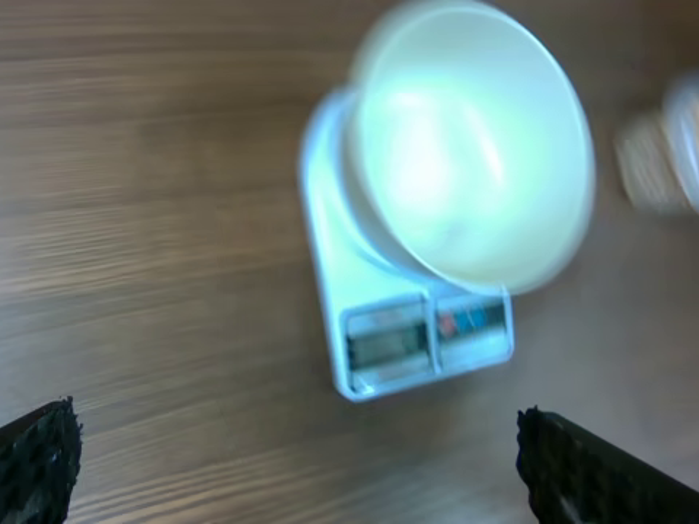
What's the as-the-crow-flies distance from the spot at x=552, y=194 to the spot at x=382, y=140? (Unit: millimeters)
around 118 millimeters
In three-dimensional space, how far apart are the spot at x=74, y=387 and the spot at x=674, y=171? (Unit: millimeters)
around 486 millimeters
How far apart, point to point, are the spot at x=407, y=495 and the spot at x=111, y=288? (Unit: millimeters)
around 251 millimeters
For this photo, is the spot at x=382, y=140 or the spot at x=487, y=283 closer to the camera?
the spot at x=487, y=283
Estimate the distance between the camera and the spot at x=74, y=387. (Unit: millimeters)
around 260 millimeters
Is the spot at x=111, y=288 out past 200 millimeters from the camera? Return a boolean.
true
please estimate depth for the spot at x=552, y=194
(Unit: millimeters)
around 322 millimeters
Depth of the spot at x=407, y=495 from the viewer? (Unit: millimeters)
around 346 millimeters
